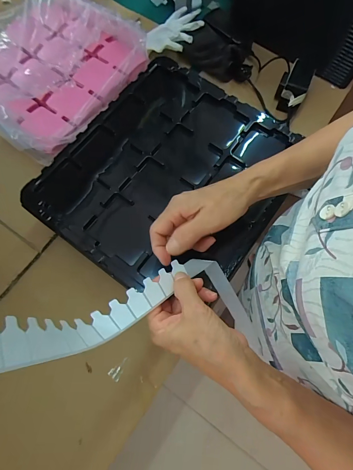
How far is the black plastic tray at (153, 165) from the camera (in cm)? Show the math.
Opposite edges: (234, 96), (100, 267)
True size ≈ 35.9 cm
Size in the image = √((234 - 100)² + (267 - 96)²) = 217 px
Focal length ≈ 270 px
Depth = focal length · true size / size in the image = 270 · 35.9 / 217 = 44.7 cm
